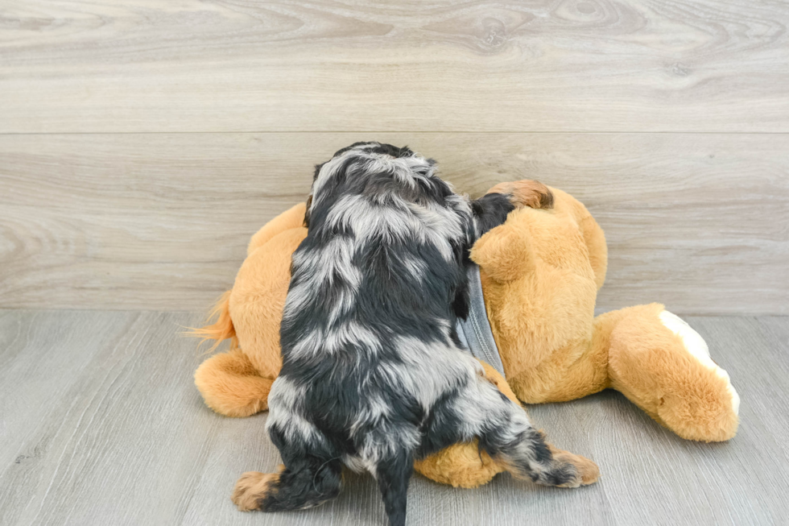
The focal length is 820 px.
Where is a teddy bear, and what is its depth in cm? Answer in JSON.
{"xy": [519, 322], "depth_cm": 63.8}
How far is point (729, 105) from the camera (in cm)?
72.6
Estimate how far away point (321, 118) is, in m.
0.744
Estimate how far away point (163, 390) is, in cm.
72.2
